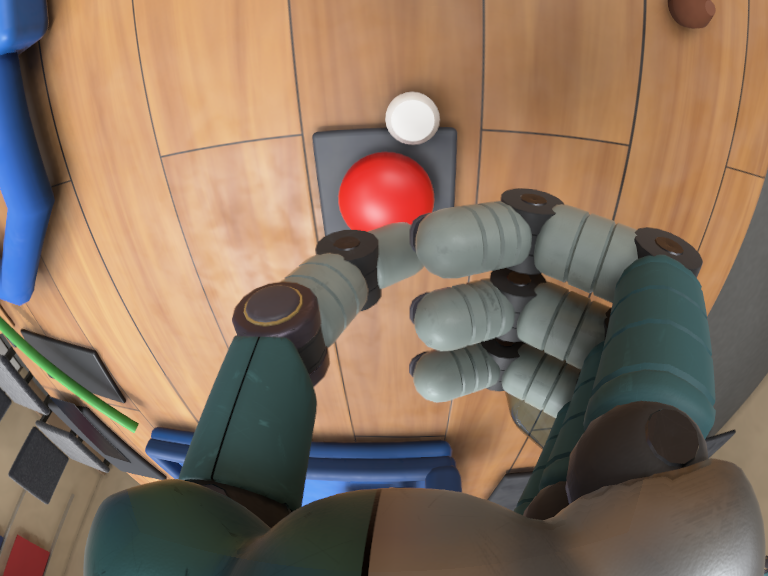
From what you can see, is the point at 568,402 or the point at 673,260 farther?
the point at 568,402

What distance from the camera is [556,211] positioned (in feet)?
0.387

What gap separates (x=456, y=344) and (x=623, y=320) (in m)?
0.072

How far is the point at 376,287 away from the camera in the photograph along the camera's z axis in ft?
0.589

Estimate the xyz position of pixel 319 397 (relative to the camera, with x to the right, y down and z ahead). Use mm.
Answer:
(-81, 137, 434)

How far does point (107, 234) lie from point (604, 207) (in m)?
0.481

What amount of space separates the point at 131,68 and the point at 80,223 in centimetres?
18.6

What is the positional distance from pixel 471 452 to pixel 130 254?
535 mm

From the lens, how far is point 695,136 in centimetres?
21.3

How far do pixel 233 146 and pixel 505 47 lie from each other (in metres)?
0.213

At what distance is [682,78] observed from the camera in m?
0.186

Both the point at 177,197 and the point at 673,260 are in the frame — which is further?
the point at 177,197

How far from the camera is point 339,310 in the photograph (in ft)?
0.488

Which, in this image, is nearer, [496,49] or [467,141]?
[496,49]

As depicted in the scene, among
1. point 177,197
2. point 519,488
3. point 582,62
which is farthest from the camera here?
point 519,488

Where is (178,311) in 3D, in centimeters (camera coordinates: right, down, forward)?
(-22.9, 2.6, 35.8)

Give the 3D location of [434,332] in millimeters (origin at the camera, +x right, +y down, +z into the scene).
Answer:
(20, 17, 138)

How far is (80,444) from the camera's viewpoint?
5.208ft

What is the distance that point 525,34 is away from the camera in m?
0.191

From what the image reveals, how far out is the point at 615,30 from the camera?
0.177 m

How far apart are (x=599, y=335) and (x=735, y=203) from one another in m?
0.327

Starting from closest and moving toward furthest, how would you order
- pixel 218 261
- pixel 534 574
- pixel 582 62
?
pixel 534 574 → pixel 582 62 → pixel 218 261

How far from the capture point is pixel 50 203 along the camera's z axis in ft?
0.788
